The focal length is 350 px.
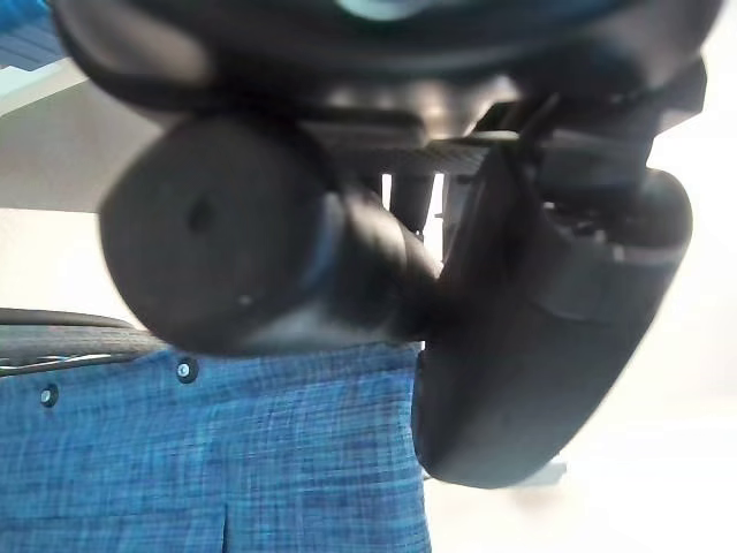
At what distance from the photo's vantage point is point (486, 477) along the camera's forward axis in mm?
91

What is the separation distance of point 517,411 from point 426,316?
0.028 metres

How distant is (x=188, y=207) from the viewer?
0.165ft

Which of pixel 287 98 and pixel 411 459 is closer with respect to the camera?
pixel 287 98

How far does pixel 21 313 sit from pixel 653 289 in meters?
0.298

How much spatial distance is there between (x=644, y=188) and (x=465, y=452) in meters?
0.066

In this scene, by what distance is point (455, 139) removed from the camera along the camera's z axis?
85 millimetres

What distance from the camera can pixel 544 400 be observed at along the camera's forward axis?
0.070 metres

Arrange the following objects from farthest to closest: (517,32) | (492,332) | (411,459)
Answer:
(411,459)
(492,332)
(517,32)

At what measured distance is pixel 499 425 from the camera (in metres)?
0.077

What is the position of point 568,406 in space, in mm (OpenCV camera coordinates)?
(37, 23, 71)

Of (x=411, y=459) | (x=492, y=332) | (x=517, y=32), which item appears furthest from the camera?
(x=411, y=459)

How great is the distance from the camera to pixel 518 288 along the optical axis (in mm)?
60

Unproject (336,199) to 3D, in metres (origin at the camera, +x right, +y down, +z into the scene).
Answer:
(-0.008, -0.015, 0.057)

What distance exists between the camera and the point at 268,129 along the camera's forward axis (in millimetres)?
56

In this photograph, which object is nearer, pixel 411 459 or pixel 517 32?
pixel 517 32

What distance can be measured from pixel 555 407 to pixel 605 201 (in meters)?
0.041

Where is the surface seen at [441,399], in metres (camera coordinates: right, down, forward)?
(0.014, 0.026, 0.084)

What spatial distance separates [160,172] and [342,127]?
0.088ft

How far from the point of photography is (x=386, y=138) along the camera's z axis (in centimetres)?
5.8

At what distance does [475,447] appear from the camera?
0.083 m
